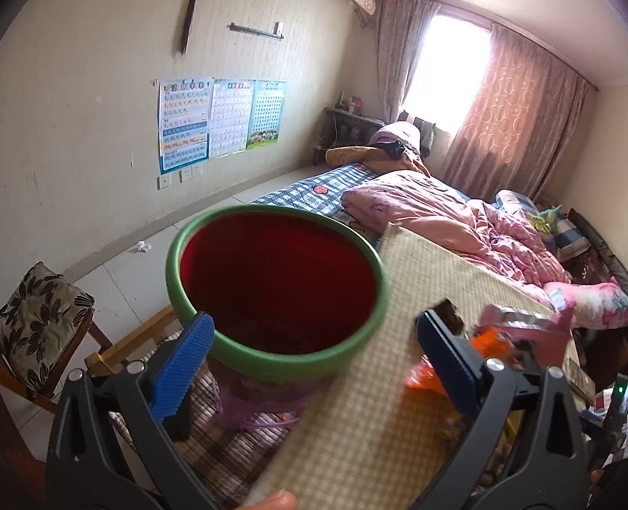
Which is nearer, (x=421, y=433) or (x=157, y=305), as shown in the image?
(x=421, y=433)

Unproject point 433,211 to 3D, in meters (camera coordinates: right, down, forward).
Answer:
(0.556, -0.196, 1.061)

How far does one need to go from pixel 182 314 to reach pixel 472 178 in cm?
301.1

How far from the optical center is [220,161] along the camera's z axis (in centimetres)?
170.6

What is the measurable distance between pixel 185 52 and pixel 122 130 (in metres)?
0.562

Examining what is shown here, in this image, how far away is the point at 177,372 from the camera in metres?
0.075

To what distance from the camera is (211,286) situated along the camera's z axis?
34.8cm

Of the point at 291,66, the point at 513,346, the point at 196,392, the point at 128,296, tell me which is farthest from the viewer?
the point at 291,66

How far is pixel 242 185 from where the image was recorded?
2057 mm

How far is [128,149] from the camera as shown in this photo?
999 millimetres

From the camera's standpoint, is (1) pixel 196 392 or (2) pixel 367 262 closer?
(2) pixel 367 262

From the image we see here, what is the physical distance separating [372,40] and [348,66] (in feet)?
1.610

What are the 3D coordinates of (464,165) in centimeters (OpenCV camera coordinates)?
(170.4, -99.3, 233.4)

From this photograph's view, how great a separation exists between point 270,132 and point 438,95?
6.265 ft

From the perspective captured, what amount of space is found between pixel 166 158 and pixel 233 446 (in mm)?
1509

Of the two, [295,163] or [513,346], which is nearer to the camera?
[513,346]

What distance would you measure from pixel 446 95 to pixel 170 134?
270.5cm

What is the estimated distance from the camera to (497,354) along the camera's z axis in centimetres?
17.9

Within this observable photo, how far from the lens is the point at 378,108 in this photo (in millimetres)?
2571

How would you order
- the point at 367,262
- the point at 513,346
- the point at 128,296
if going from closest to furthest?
the point at 513,346 → the point at 367,262 → the point at 128,296

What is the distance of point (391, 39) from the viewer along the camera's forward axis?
1.953 m

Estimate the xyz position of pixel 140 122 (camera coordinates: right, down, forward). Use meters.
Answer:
(-0.946, -0.703, 0.973)

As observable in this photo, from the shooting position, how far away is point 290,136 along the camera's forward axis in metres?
2.279
